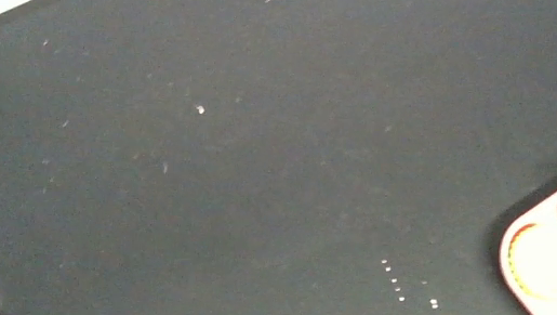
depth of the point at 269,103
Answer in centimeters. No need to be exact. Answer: 37
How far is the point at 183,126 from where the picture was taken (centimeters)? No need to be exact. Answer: 38
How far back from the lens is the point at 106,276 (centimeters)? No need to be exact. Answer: 33
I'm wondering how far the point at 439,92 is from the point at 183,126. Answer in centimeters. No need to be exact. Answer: 20
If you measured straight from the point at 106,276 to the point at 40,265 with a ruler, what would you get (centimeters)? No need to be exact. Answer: 5
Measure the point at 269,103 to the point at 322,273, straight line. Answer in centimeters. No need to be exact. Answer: 14
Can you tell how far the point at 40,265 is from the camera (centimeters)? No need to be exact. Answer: 35
